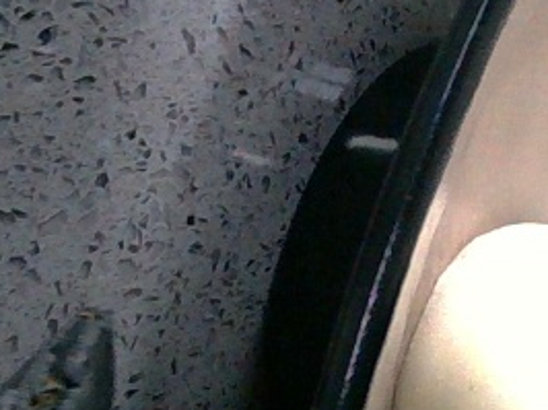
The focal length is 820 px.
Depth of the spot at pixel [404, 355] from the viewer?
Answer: 14.3 cm.
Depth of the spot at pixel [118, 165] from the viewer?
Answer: 11.3 cm.
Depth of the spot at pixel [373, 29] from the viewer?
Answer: 15.9 cm.
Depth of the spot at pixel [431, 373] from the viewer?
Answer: 13.9 cm.
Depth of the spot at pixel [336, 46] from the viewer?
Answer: 15.0 cm.
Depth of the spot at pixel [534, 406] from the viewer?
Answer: 13.1 cm.
